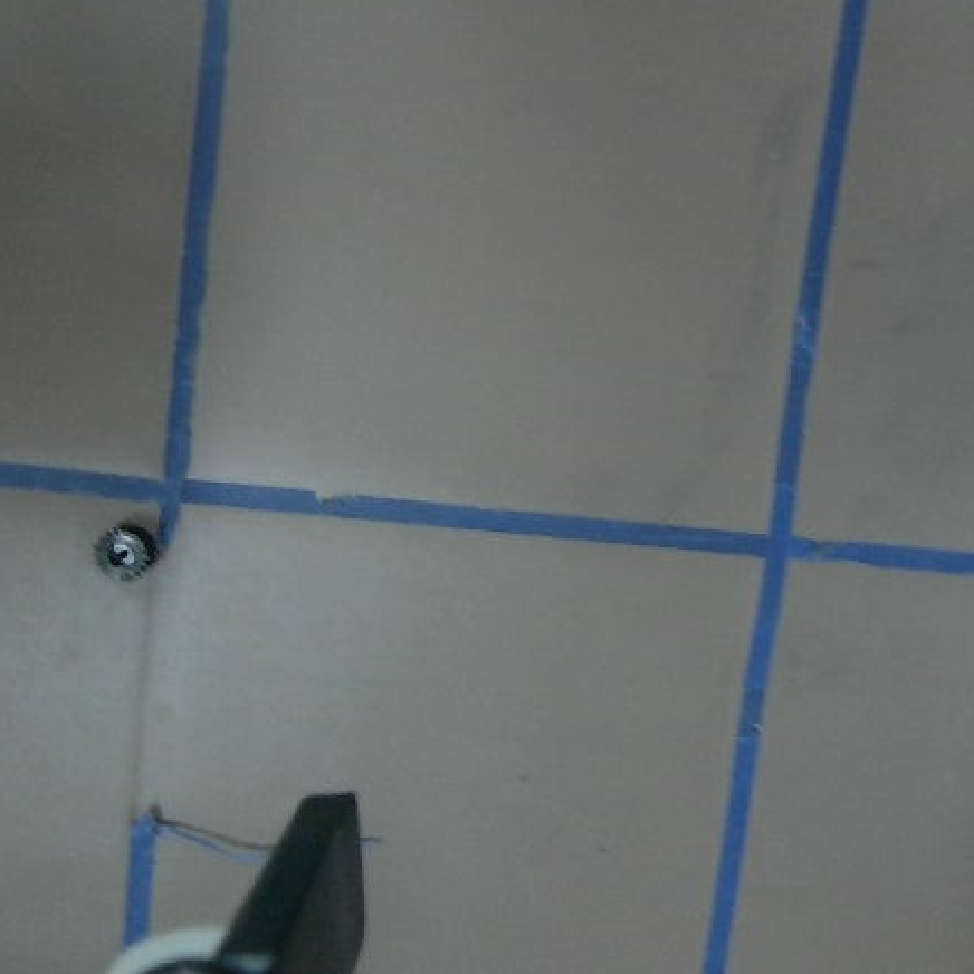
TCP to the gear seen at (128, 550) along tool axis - 10 in
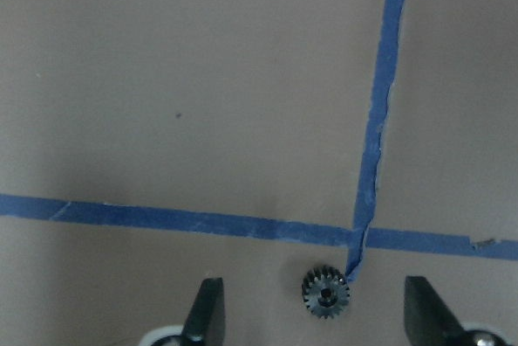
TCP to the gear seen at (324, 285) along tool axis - 1 in
